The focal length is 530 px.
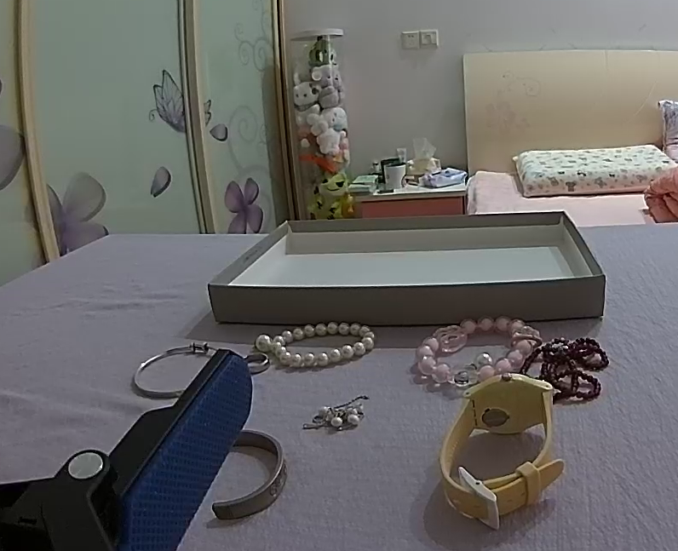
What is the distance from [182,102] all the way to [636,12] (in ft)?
6.678

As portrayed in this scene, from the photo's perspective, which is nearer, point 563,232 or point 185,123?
point 563,232

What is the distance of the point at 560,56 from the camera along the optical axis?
6.788 ft

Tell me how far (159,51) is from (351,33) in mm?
1128

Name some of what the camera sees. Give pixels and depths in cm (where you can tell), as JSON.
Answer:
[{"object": "pink bead bracelet", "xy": [462, 348]}, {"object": "dark red bead strand", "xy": [574, 362]}, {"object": "yellow watch", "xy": [501, 447], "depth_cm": 26.0}, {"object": "empty grey tray", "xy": [404, 303], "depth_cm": 40.4}]

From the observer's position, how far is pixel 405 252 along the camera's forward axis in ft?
1.918

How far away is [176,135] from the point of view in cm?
166.9

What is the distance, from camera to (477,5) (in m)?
2.137

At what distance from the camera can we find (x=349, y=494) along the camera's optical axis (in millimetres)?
248

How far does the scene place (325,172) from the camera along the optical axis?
2.395m

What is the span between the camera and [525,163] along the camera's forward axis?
2.044 m

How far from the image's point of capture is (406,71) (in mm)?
2326

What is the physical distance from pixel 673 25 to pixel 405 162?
1473 mm

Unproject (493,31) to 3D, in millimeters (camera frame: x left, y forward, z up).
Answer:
(-681, 2160, 1121)

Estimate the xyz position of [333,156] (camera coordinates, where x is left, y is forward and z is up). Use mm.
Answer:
(32, 2352, 535)

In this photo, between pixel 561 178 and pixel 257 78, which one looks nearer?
pixel 561 178

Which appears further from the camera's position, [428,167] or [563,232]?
[428,167]

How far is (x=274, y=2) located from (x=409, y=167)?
1067 millimetres
